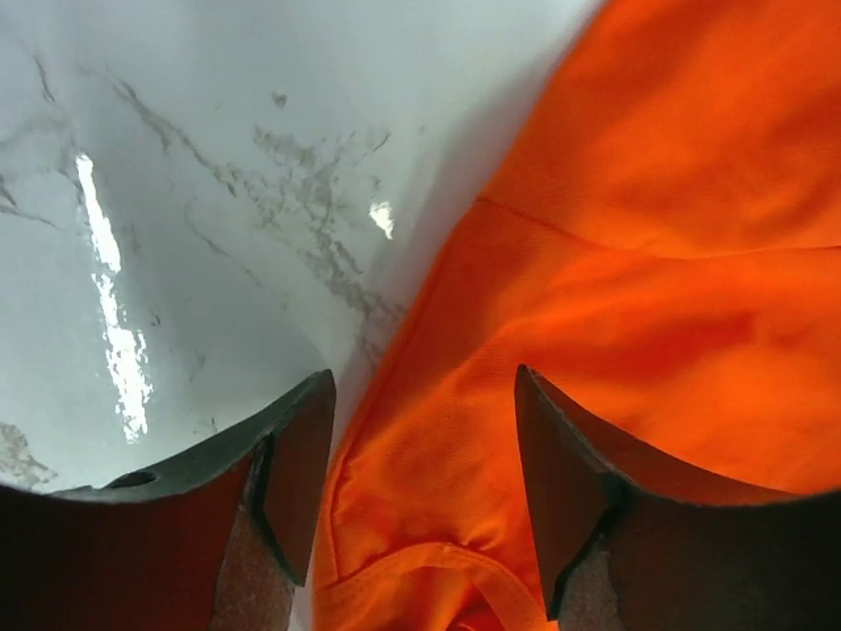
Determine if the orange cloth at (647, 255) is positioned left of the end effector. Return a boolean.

false

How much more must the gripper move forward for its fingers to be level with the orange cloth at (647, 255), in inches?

1.6 in

